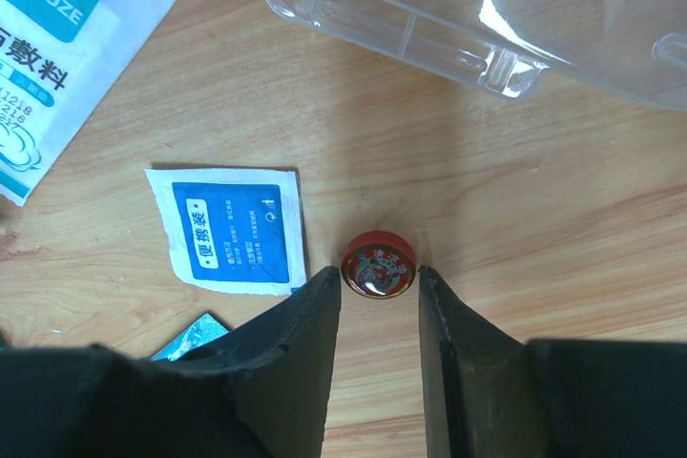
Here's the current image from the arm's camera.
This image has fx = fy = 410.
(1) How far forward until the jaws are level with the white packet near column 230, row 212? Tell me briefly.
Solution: 1.0 cm forward.
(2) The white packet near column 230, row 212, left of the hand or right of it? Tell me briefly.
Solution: Left, no doubt.
